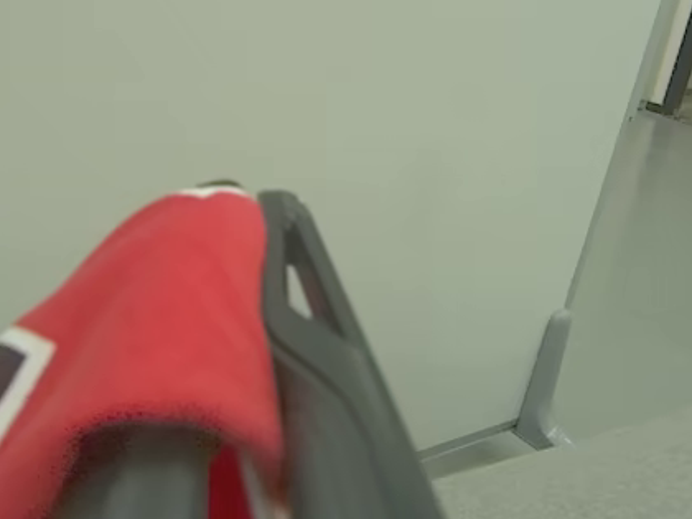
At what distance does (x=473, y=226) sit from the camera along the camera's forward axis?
914 millimetres

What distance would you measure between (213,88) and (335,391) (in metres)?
0.568

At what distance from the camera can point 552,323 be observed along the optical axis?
1.098 metres

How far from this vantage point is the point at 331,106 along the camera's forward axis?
27.84 inches

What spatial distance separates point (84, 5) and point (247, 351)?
505 mm

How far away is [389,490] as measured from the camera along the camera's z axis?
71mm

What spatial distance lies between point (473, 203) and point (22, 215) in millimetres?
498

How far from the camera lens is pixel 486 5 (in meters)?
0.777

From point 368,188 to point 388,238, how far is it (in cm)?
7.0

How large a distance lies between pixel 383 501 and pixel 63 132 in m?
0.538

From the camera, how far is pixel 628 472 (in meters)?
0.530

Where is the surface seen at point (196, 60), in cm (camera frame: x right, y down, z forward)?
(-11.2, -15.1, 59.8)

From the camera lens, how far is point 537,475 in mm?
509

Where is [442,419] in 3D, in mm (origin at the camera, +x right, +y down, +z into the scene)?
(113, 191, 1040)

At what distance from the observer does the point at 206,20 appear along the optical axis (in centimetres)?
58.8

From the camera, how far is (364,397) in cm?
7.9

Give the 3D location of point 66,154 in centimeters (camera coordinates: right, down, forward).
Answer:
(-20.2, -7.4, 56.3)

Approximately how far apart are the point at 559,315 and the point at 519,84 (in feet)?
1.154
